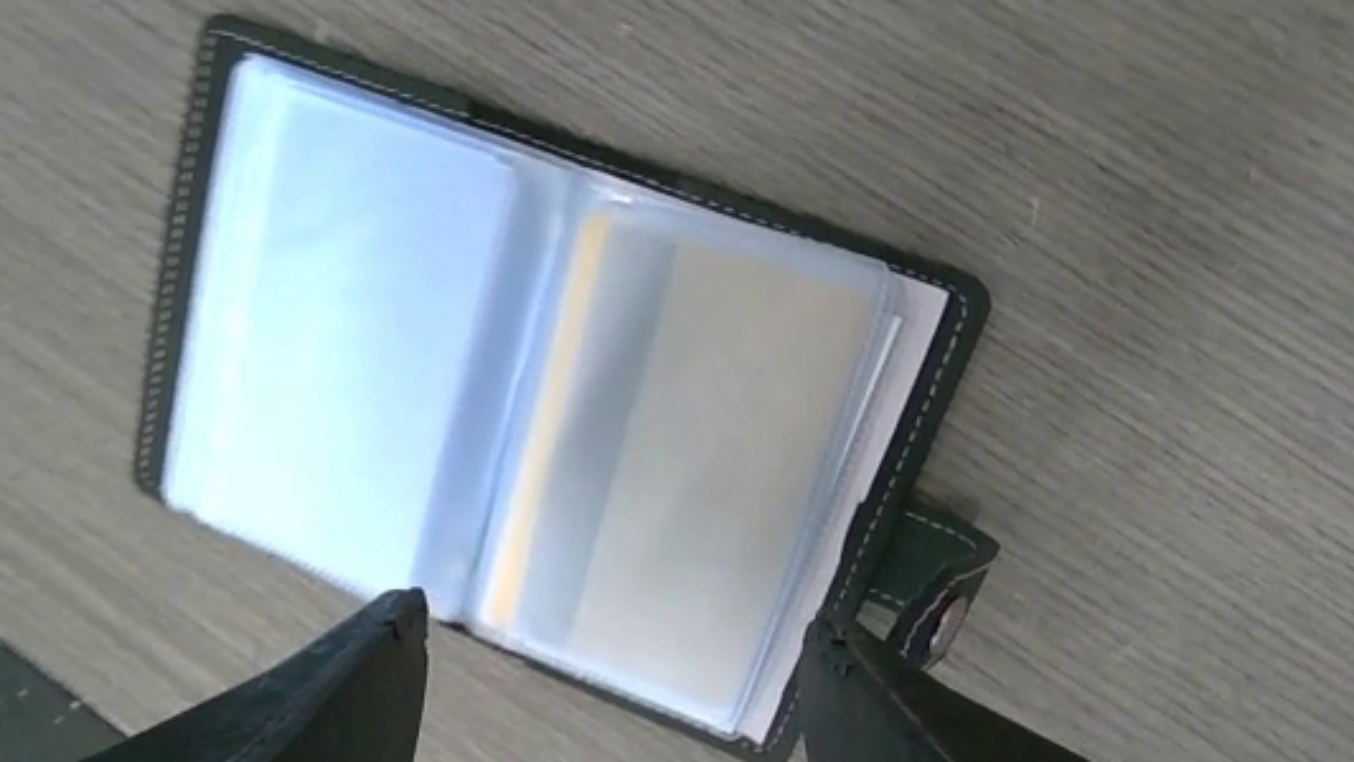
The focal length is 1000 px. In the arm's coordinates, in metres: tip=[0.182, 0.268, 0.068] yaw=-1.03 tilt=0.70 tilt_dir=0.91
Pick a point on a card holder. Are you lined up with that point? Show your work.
Card holder: pixel (377, 433)
Spot straight below the gripper: (679, 550)
Error right in the image ~ -0.063 m
Error up in the image ~ 0.020 m
Image right, in the arm's axes = (cos(yaw), sin(yaw)) = (cos(-1.03), sin(-1.03)) = (0.515, -0.857)
Image up, in the arm's axes = (-sin(yaw), cos(yaw)) = (0.857, 0.515)
Move = error right * image right + error up * image up = -0.063 * (0.515, -0.857) + 0.020 * (0.857, 0.515) = (-0.015, 0.064) m
New position = tip + move = (0.182, 0.268) + (-0.015, 0.064) = (0.167, 0.332) m
Distance to move = sqrt((-0.015)**2 + 0.064**2) = 0.066 m
Lined up (within 0.02 m)? 0.066 >= 0.02, so no
